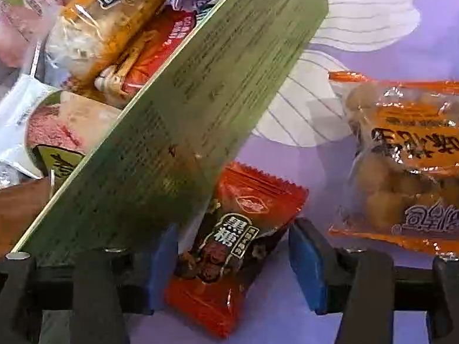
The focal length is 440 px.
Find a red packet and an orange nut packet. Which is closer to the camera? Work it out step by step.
Red packet: at (251, 210), depth ~ 16.5 cm
Orange nut packet: at (421, 189), depth ~ 14.4 cm
Comparison: 14.4 < 16.5
Answer: orange nut packet
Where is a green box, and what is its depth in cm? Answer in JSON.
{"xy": [156, 164], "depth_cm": 15.2}
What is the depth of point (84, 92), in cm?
23.4
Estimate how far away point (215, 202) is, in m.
0.171
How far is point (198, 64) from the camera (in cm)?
15.8
